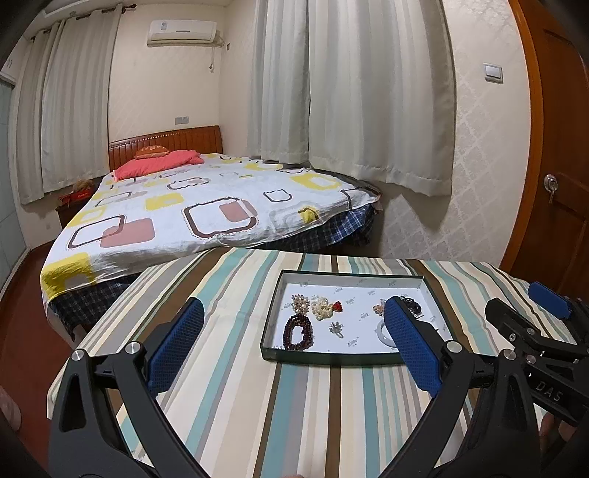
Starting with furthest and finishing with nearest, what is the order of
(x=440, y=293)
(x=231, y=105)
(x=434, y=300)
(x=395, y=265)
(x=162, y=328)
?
(x=231, y=105)
(x=395, y=265)
(x=440, y=293)
(x=434, y=300)
(x=162, y=328)

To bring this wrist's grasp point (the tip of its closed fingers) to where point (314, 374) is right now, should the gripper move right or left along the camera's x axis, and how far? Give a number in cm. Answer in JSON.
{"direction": "right", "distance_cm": 2.9}

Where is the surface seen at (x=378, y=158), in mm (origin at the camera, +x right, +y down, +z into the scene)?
(402, -383, 998)

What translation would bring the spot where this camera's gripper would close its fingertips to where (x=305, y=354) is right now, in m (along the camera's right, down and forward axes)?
(0.015, 0.135, 0.169)

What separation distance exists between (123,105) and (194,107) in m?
0.893

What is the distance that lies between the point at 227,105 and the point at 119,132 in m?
1.314

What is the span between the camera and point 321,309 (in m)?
0.415

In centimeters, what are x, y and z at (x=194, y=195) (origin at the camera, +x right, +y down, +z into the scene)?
(-45.6, -18.9, 94.5)

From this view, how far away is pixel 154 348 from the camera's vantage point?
2.61 inches

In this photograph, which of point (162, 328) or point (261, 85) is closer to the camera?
point (162, 328)

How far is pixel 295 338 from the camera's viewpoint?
36.1 centimetres

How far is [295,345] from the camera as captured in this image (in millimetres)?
342

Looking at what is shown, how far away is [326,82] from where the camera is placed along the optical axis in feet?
3.358

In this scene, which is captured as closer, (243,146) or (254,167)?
(254,167)

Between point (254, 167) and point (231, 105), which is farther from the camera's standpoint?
point (231, 105)

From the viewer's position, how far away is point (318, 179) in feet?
3.960

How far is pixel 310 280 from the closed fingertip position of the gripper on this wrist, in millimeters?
368

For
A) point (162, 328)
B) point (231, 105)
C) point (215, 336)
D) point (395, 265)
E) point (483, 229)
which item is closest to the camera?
point (162, 328)

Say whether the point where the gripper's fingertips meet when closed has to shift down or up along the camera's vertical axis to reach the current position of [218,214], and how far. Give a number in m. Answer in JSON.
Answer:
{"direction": "up", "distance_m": 0.117}

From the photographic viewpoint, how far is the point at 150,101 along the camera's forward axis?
1.834 m

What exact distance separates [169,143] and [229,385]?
263.6cm

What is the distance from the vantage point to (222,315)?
400 millimetres

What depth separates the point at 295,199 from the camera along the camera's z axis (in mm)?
973

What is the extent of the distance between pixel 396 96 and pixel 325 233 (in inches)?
29.09

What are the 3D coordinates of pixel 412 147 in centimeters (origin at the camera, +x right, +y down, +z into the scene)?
(50.8, -39.2, 83.4)

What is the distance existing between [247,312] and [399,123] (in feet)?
3.240

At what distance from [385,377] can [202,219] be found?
711 mm
